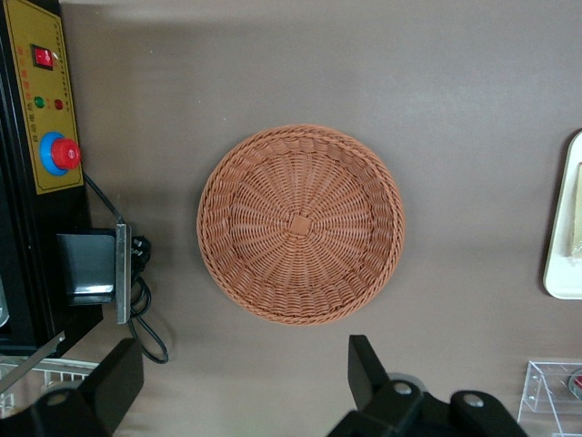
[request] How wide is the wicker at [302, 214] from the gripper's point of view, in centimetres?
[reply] 29
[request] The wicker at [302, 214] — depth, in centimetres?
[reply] 53
